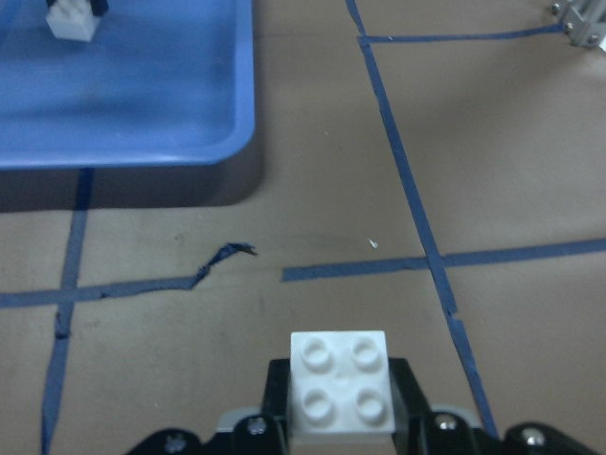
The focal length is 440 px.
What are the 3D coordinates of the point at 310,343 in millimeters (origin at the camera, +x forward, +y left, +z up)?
(143, -2, -37)

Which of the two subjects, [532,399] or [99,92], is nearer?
[532,399]

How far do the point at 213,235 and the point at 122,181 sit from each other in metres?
0.08

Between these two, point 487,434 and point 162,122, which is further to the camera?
point 162,122

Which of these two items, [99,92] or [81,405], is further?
[99,92]

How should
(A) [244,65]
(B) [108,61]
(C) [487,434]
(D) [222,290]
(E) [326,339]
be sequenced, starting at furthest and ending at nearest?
(B) [108,61] → (A) [244,65] → (D) [222,290] → (E) [326,339] → (C) [487,434]

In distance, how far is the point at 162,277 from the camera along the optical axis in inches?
11.25

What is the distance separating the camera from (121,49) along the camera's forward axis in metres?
0.41

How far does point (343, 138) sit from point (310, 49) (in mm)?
117

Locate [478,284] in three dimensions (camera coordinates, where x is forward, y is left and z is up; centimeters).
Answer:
(29.2, -11.6, -3.7)

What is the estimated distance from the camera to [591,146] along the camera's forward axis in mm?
364

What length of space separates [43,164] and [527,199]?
13.44 inches

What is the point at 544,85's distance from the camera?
40.3 cm

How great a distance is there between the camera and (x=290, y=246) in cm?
30.2

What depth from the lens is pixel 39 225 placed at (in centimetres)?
30.2

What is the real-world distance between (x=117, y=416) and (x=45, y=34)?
358mm

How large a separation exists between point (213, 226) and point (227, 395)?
0.11 metres

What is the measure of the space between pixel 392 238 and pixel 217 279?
12.2 centimetres

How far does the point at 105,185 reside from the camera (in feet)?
1.06

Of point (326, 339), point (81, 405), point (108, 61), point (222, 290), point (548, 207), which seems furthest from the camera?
point (108, 61)

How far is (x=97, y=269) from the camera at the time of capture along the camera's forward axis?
28.7cm

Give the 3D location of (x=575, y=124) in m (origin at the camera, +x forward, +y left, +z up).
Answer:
(0.378, -0.236, 0.090)

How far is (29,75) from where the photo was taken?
0.38m
